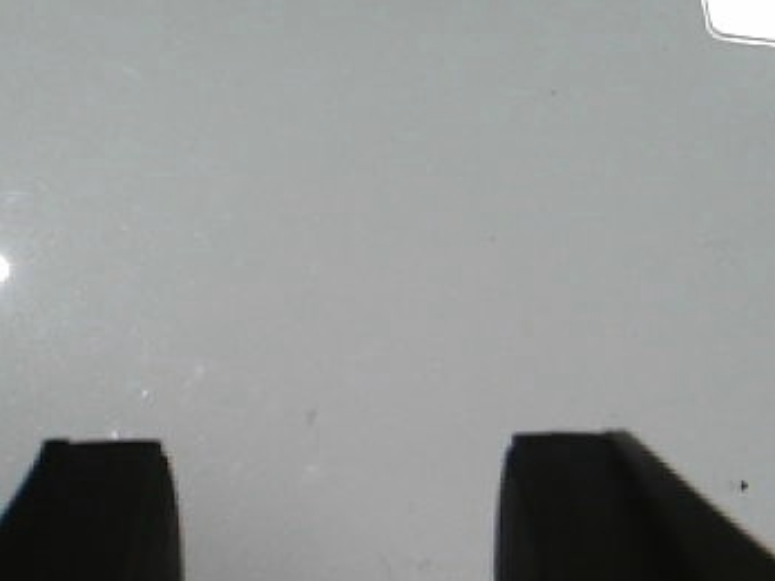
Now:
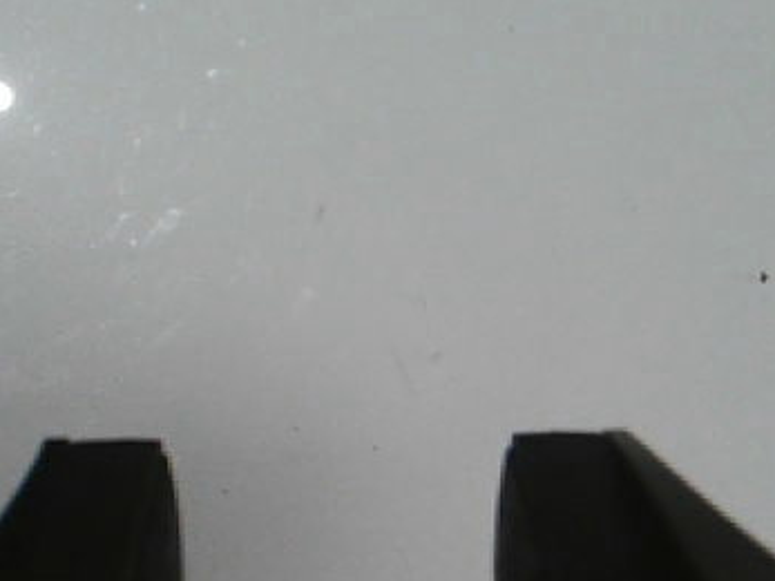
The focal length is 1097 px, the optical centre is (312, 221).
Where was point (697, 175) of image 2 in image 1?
[691, 358]
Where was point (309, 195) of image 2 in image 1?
[309, 386]
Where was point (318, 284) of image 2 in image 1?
[319, 477]
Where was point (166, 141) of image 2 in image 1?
[169, 335]
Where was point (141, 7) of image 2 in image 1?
[146, 204]
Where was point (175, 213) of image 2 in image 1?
[177, 407]
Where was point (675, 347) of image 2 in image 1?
hidden
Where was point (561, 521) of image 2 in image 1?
on the gripper
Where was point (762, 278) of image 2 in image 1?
[762, 462]
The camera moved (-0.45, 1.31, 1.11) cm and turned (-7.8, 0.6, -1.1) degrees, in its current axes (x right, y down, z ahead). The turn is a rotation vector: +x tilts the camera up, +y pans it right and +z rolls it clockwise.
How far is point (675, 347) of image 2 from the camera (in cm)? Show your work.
In image 1: hidden, so can't triangulate
Depth ≈ 35.7 cm
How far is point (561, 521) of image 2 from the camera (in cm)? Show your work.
In image 1: it moves with the camera, so can't triangulate
Depth ≈ 9.9 cm
